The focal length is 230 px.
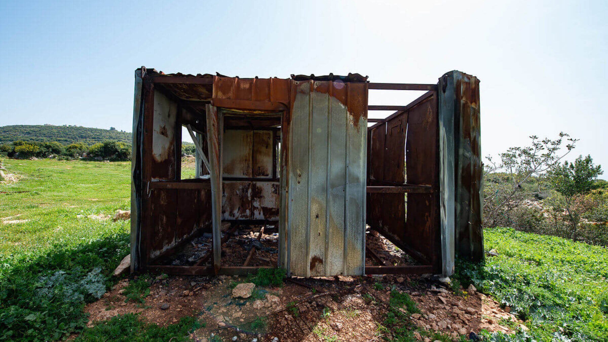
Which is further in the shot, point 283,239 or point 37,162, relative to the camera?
point 37,162

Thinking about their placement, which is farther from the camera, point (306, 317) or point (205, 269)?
point (205, 269)

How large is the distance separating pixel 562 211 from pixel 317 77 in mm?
11200

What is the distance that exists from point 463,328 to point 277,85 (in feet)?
12.2

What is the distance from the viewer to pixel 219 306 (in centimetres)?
281

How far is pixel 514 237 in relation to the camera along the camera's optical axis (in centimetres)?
612

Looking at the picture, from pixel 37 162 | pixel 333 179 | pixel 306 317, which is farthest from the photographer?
pixel 37 162

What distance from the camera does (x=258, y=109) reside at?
333cm

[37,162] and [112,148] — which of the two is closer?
[37,162]

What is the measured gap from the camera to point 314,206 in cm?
336

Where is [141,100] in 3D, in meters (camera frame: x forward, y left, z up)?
(3.37, 2.36, 1.02)

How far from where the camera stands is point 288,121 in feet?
11.0

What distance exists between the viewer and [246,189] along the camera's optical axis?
6719 mm

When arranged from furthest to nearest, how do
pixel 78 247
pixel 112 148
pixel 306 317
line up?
pixel 112 148 > pixel 78 247 > pixel 306 317

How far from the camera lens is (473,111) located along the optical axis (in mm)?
3744

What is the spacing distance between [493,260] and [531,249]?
1.58m

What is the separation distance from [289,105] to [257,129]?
3561mm

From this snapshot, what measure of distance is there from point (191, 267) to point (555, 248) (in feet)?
23.9

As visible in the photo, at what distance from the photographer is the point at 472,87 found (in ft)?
12.2

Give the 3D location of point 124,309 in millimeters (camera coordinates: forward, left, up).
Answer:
(2721, 2105, -1621)

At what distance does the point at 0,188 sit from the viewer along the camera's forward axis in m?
10.7

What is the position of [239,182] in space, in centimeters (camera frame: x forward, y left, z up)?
(670, 186, -33)

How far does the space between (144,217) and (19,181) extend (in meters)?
16.8
